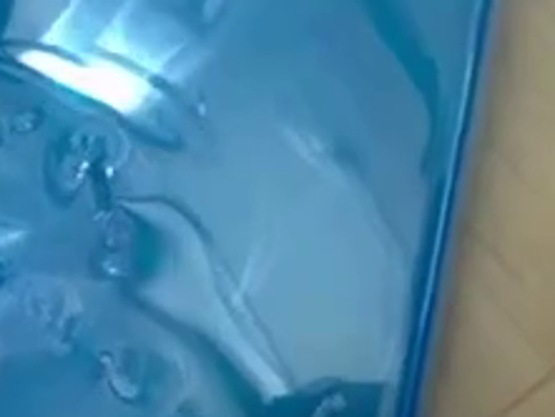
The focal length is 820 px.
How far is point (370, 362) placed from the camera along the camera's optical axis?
108 mm

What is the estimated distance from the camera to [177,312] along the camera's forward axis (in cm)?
11.6

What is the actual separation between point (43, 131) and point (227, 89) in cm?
3.0

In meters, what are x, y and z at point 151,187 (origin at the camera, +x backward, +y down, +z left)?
(-0.119, -0.003, 0.019)

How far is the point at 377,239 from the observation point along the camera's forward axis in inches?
4.32

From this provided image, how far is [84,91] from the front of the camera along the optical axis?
0.124 meters

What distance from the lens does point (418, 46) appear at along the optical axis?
0.365 feet

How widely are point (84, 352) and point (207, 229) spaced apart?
0.027 meters

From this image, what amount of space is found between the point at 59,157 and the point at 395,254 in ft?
0.174

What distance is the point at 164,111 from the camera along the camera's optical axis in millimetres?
119

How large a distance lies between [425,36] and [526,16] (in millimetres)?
12

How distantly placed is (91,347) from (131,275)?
1.3cm

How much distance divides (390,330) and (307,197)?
0.069 ft

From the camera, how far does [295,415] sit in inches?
4.33

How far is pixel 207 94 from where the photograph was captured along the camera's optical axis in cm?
11.8

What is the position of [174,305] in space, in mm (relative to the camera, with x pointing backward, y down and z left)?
(-116, 14, 15)

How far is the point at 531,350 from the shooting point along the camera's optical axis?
0.104 metres

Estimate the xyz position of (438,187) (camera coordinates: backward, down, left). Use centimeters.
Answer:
(-10.8, -0.2, -2.0)
